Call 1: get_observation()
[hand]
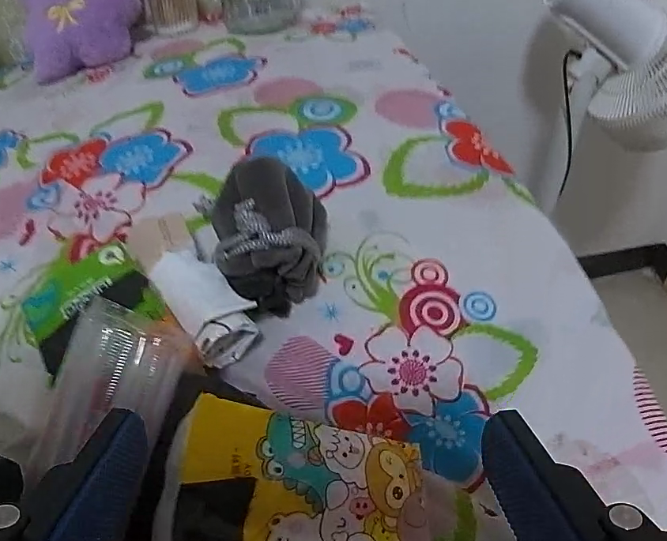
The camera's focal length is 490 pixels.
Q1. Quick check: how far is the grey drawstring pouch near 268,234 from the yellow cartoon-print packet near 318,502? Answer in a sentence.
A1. The estimated distance from the yellow cartoon-print packet near 318,502 to the grey drawstring pouch near 268,234 is 104 mm.

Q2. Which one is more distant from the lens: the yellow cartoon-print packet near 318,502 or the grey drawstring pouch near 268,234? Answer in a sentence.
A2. Of the yellow cartoon-print packet near 318,502 and the grey drawstring pouch near 268,234, the camera is farther from the grey drawstring pouch.

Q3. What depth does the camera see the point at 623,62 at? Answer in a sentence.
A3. The point at 623,62 lies at roughly 525 mm from the camera.

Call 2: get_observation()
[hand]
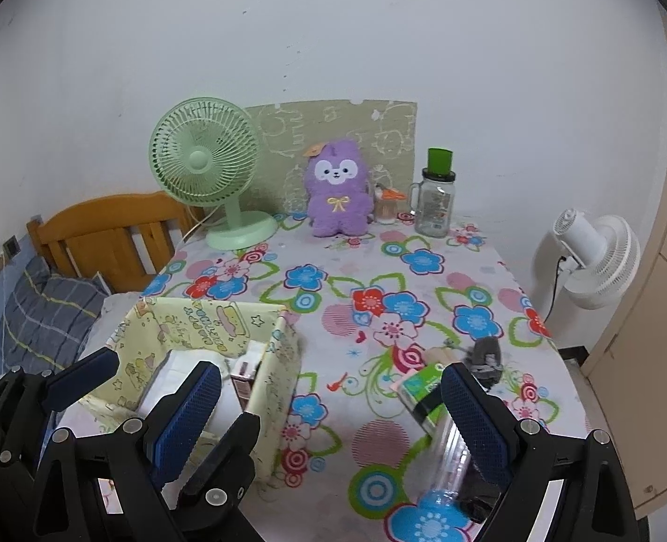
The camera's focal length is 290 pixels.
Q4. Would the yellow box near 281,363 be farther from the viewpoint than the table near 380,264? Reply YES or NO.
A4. NO

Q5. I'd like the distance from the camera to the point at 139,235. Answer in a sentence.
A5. Seen from the camera, the point at 139,235 lies at a depth of 780 mm.

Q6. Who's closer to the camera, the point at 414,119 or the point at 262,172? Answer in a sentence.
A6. Of the point at 414,119 and the point at 262,172, the one in front from the camera's view is the point at 414,119.

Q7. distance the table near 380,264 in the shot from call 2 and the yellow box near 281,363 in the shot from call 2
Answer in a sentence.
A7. The actual distance between the table near 380,264 in the shot from call 2 and the yellow box near 281,363 in the shot from call 2 is close to 311 mm.

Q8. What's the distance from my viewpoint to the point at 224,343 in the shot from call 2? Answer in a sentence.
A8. From the lens, the point at 224,343 in the shot from call 2 is about 316 mm away.

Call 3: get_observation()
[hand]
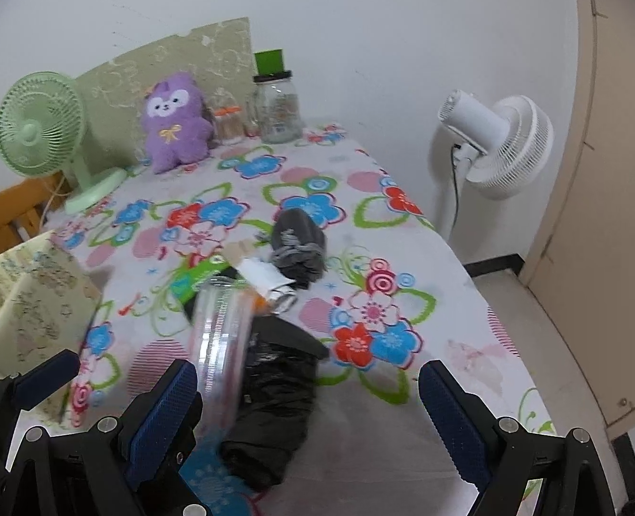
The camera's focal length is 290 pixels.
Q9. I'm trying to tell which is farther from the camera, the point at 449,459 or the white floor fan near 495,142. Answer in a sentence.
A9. Between the point at 449,459 and the white floor fan near 495,142, the greater distance from the camera belongs to the white floor fan near 495,142.

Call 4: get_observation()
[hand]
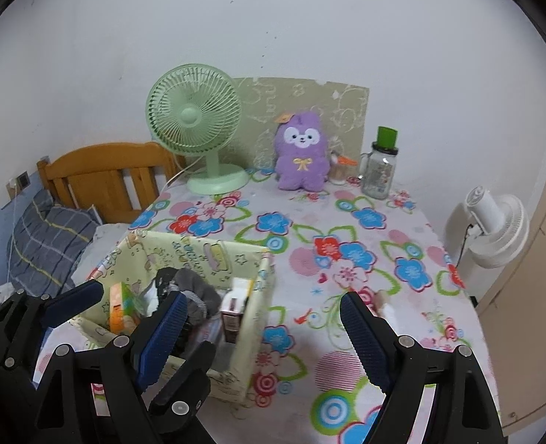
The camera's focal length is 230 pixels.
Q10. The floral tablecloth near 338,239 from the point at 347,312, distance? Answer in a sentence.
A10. The segment joining the floral tablecloth near 338,239 and the point at 347,312 has a length of 332 mm.

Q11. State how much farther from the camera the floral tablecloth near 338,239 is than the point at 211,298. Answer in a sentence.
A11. The floral tablecloth near 338,239 is more remote from the camera than the point at 211,298 by 200 mm.

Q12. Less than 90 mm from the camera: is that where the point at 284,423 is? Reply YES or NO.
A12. NO

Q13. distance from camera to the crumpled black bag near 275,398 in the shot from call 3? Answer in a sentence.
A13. Looking through the camera, the crumpled black bag near 275,398 in the shot from call 3 is about 150 mm away.

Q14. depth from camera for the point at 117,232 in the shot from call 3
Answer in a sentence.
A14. The point at 117,232 in the shot from call 3 is at a depth of 359 mm.

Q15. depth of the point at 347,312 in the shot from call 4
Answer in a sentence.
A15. The distance from the camera to the point at 347,312 in the shot from call 4 is 106 mm.

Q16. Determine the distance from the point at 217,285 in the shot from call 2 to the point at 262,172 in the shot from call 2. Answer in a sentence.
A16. From the point at 217,285 in the shot from call 2 to the point at 262,172 in the shot from call 2 it is 342 mm.

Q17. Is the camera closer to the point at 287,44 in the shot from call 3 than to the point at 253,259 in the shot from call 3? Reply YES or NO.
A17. NO

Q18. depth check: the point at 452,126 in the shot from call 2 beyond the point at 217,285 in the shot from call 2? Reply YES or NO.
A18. YES

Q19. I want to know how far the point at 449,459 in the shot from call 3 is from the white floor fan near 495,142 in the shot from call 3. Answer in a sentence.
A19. Measured point to point, the point at 449,459 in the shot from call 3 and the white floor fan near 495,142 in the shot from call 3 are 657 mm apart.

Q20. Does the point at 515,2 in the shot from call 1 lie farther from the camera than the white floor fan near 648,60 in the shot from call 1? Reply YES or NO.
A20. YES

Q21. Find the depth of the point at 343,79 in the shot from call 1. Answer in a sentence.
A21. The distance from the camera to the point at 343,79 in the shot from call 1 comes out to 378 mm.

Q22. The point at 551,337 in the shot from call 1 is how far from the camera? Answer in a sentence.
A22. The z-distance from the camera to the point at 551,337 in the shot from call 1 is 194 mm.

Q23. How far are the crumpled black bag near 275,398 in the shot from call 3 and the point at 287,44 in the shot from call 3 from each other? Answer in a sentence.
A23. The 3D distance between the crumpled black bag near 275,398 in the shot from call 3 and the point at 287,44 in the shot from call 3 comes to 670 mm.

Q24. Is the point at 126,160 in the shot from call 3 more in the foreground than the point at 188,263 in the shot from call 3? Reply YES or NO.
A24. NO

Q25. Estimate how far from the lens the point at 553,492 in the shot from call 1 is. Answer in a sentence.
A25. The distance from the camera to the point at 553,492 in the shot from call 1 comes out to 77 mm.

